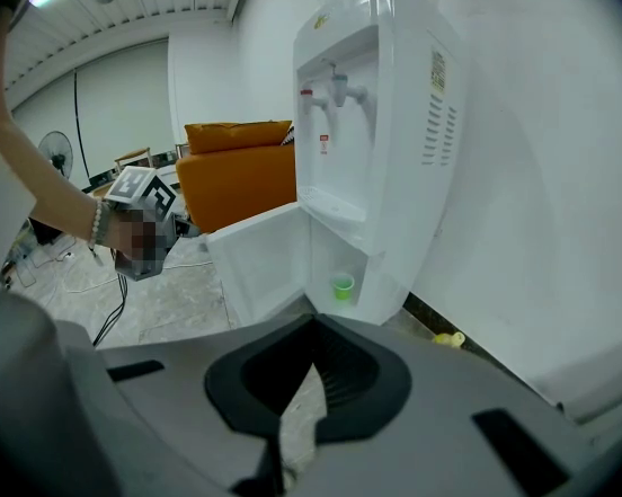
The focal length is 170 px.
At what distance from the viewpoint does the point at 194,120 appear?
1855 millimetres

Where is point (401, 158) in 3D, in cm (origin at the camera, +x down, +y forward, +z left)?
(-12.5, 20.3, -12.8)

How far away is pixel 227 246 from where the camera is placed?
1.301ft

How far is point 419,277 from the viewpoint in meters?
0.53

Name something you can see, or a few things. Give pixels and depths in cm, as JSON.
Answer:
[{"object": "open door", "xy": [255, 258], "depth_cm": 47.2}, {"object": "cup", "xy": [341, 285], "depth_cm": 58.6}, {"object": "dispenser", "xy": [365, 118], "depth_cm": 22.3}]

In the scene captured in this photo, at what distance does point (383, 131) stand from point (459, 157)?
301 mm

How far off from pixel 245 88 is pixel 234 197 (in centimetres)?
184.4

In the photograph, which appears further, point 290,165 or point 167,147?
point 167,147

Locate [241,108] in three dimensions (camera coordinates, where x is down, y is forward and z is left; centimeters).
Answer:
(-195.0, 185.7, 99.5)

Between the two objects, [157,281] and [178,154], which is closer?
[157,281]

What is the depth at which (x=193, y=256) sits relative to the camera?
36.04 inches

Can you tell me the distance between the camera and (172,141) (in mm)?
1974

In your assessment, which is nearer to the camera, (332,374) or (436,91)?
(332,374)

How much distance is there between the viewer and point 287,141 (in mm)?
867

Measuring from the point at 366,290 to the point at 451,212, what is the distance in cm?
31.1

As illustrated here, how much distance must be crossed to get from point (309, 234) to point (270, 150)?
561 millimetres

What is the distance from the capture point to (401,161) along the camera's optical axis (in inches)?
8.12

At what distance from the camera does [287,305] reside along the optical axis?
668 millimetres
